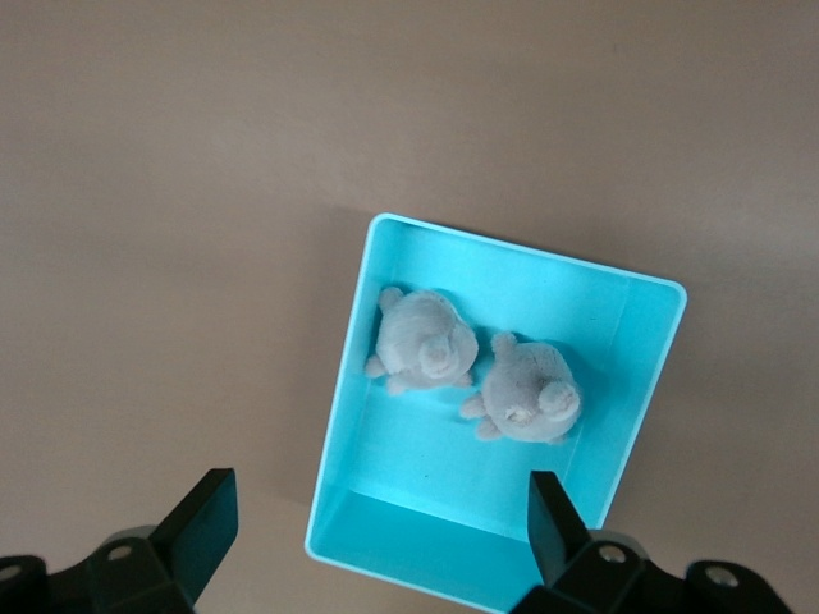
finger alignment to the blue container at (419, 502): Right by 1 inch, down by 7 inches
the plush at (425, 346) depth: 16 inches
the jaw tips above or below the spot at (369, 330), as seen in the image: Below
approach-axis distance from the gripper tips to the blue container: 14 inches
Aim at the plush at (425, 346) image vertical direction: Up
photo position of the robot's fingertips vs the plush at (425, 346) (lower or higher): Lower
